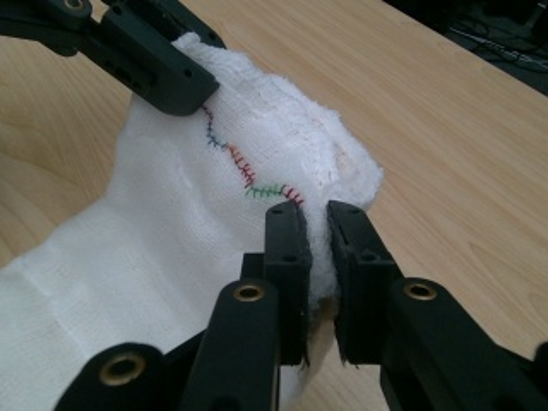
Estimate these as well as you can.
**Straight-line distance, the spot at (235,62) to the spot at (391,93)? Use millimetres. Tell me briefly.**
The straight-line distance between the spot at (235,62) and the spot at (391,93) is 204 millimetres.

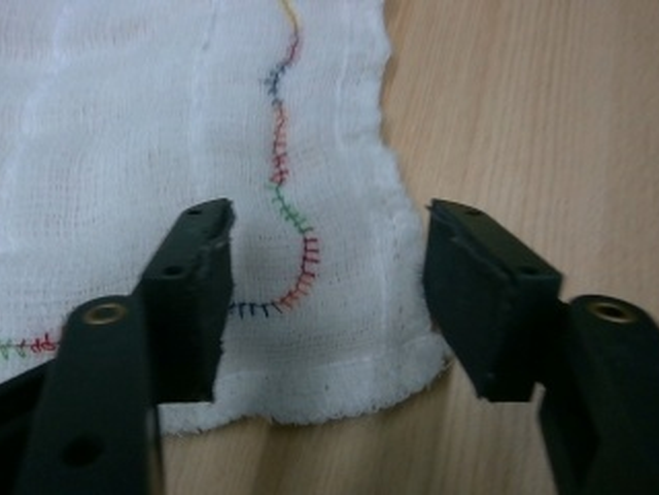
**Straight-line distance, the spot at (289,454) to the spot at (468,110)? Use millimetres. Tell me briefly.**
The straight-line distance between the spot at (289,454) and the spot at (468,110) is 105 millimetres.

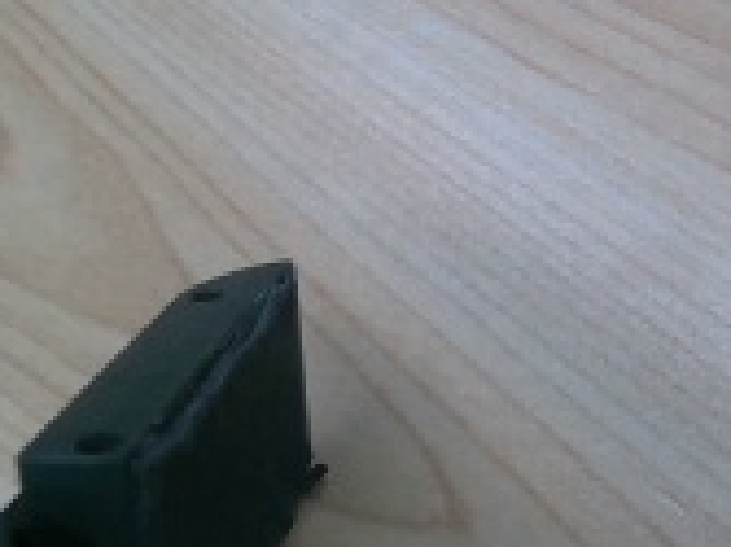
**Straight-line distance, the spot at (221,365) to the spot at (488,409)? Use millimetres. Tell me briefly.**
The straight-line distance between the spot at (221,365) and the spot at (488,409) is 41 millimetres.

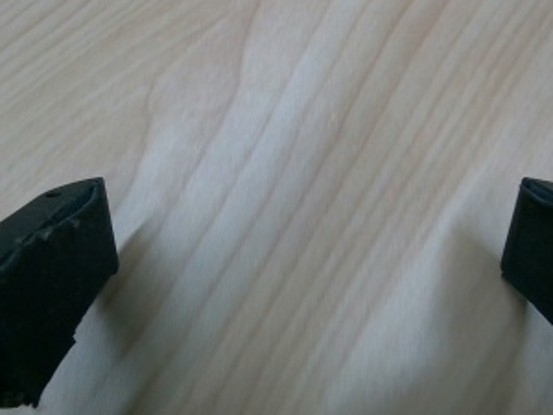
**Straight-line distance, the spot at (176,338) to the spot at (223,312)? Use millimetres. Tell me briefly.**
The straight-line distance between the spot at (176,338) and the spot at (223,312) is 12 millimetres.

